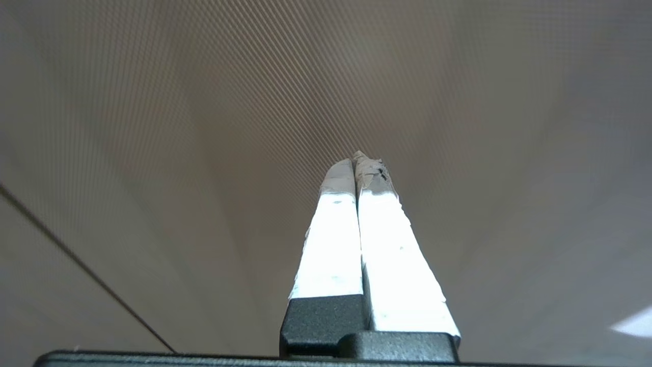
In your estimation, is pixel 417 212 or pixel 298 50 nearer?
pixel 298 50

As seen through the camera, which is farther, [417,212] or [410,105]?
[417,212]

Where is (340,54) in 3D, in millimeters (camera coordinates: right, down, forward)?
(5, -53, 132)

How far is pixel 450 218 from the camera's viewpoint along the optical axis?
20.9 centimetres

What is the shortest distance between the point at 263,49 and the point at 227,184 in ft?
0.26

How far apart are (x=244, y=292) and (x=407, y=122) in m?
0.20

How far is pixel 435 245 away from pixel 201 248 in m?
0.16

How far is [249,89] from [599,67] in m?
0.15

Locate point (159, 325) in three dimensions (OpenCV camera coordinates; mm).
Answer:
(-171, 142, 328)

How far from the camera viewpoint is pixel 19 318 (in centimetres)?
31.1

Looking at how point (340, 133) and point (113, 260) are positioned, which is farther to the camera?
point (113, 260)

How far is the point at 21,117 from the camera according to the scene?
0.15 m

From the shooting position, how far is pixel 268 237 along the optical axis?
21.8 centimetres

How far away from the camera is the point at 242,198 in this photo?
0.19 m

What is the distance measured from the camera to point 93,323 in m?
0.32

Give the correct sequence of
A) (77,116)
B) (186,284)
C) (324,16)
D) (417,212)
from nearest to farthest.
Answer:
1. (324,16)
2. (77,116)
3. (417,212)
4. (186,284)

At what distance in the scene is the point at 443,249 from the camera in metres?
0.24

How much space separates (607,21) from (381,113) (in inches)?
3.60

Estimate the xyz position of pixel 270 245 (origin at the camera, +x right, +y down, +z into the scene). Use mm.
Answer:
(-40, 41, 224)

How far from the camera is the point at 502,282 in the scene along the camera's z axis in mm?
272

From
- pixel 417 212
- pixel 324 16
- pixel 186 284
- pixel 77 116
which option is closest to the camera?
pixel 324 16

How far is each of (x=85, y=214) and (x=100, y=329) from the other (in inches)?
8.41

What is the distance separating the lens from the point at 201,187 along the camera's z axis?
0.18 m
